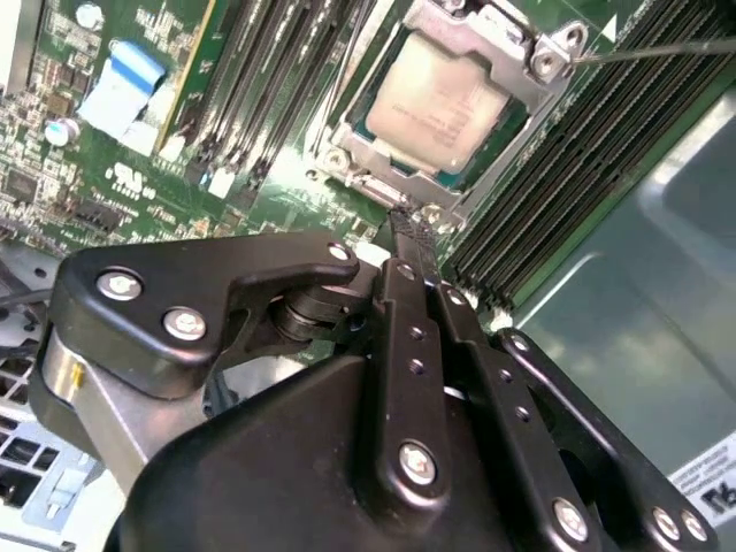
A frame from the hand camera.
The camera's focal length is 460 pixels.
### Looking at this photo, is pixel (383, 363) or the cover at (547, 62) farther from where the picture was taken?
cover at (547, 62)

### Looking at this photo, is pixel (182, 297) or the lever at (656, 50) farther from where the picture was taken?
lever at (656, 50)

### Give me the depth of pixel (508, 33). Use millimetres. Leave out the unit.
154

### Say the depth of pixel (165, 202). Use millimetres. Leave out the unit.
194

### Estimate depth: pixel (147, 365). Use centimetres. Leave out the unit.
6.6

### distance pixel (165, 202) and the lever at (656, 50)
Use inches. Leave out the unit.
7.2

